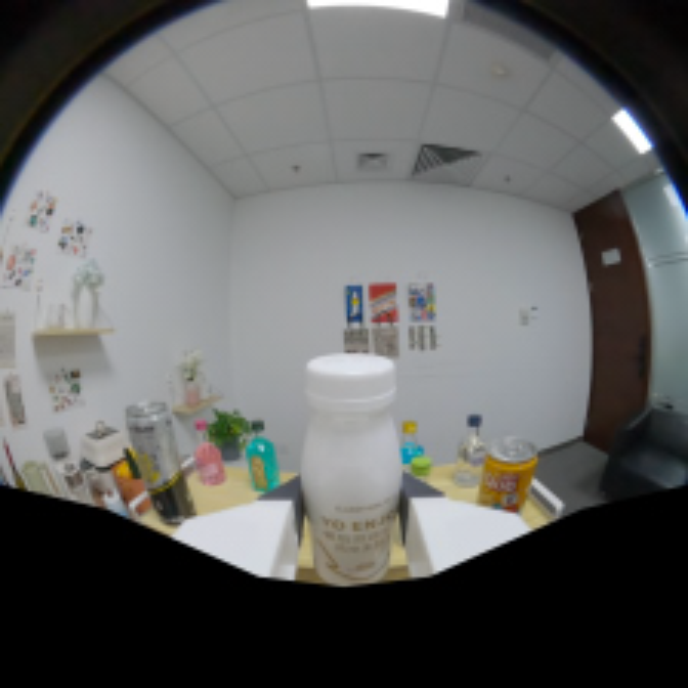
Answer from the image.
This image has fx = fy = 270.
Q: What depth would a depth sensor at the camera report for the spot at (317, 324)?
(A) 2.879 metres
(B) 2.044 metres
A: B
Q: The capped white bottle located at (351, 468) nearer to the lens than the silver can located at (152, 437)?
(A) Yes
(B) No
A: A
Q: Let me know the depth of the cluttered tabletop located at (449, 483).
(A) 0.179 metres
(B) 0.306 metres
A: B
